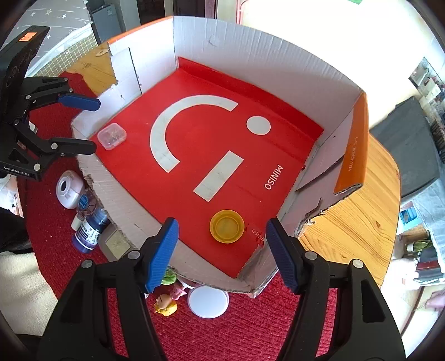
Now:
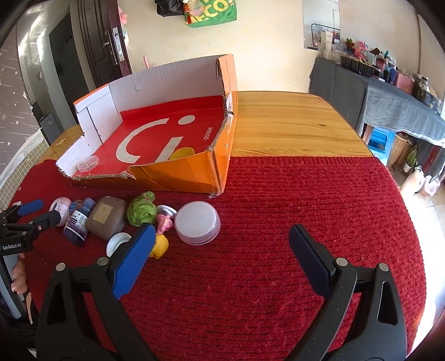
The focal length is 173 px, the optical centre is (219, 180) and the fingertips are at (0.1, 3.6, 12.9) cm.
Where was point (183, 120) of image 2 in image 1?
[254, 124]
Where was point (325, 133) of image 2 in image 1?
[371, 239]
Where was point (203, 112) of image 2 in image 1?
[283, 124]
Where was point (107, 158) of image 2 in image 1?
[138, 132]
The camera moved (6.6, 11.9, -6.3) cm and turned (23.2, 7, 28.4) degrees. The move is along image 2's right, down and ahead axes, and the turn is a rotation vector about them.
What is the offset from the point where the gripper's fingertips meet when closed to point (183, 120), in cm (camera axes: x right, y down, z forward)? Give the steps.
Same point in image 1: (254, 124)
Lens distortion: small
Without the rotation = (254, 124) rotated by (-23.2, -7, -28.4) degrees = (219, 189)
Shift in y = 189 − 120 = 69 px
Pixels from centre = 189 − 180 = 9 px
Depth = (focal length × move down − pixels from centre × move ahead) ÷ shift = (173 × 11.9 − 9 × (-6.3)) ÷ 69 = (2058.7 − (-56.7)) ÷ 69 = 2115.4 ÷ 69 = 30.7 cm
Right of the camera ≈ -6.6 cm
Down from the camera ≈ -11.4 cm
Offset = (right, down, depth) − fingertips = (-6.6, -11.4, 30.7) − (0.1, 3.6, 12.9) = (-6.7, -15.0, 17.8) cm
Between the fingers? no
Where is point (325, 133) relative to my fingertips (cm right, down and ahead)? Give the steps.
Same point in image 1: (371, 239)
Lens distortion: large, but it has little effect on this depth
Without the rotation = (371, 239) rotated by (-23.2, -7, -28.4) degrees = (381, 232)
Shift in y = 232 − 133 = 99 px
Pixels from centre = 232 − 180 = 52 px
Depth = (focal length × move down − pixels from centre × move ahead) ÷ shift = (173 × 11.9 − 52 × (-6.3)) ÷ 99 = (2058.7 − (-327.6)) ÷ 99 = 2386.3 ÷ 99 = 24.1 cm
Right of the camera ≈ 17.9 cm
Down from the camera ≈ -7.9 cm
Offset = (right, down, depth) − fingertips = (17.9, -7.9, 24.1) − (0.1, 3.6, 12.9) = (17.8, -11.5, 11.2) cm
Between the fingers? no
